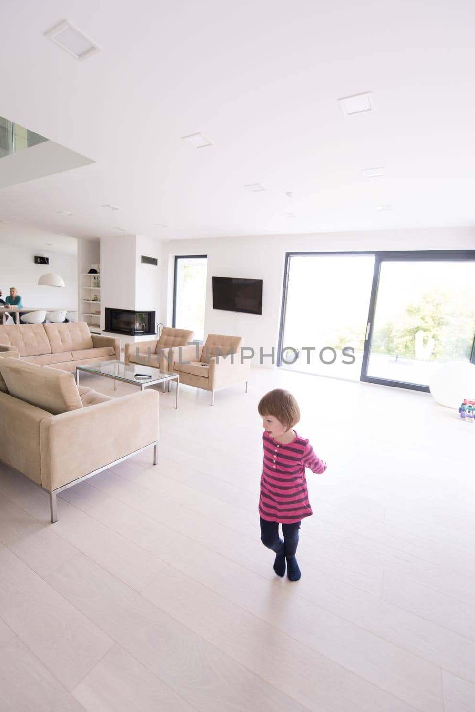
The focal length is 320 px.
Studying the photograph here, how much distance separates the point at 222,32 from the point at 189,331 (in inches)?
163

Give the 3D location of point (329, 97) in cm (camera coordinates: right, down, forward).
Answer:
(58, -162, 198)

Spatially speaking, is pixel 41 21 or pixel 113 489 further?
pixel 113 489

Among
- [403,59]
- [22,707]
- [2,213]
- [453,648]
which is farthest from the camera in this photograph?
[2,213]

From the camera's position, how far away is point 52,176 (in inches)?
151

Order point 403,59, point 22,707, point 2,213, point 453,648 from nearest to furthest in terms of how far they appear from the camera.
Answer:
point 22,707, point 453,648, point 403,59, point 2,213

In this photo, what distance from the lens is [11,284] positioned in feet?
33.8

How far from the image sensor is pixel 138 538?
1920 mm

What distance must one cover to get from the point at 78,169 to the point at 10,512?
3413 millimetres

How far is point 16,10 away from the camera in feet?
5.09

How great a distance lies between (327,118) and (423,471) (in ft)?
9.92

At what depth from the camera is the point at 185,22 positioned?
1513 millimetres

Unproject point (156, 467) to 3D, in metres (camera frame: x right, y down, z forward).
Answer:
(-0.68, 0.94, 2.72)

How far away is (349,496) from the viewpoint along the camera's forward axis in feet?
8.06

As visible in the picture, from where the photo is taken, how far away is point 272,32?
153 cm

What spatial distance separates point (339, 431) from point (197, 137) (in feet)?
10.7

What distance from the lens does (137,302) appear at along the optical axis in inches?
309

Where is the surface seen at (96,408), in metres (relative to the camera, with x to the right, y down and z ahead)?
(-0.94, 0.35, 2.16)

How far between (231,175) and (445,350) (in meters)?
4.40

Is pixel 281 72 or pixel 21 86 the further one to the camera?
pixel 21 86

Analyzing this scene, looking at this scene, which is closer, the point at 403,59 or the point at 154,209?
the point at 403,59

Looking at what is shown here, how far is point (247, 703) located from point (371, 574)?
906 millimetres

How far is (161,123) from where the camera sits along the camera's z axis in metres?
2.44
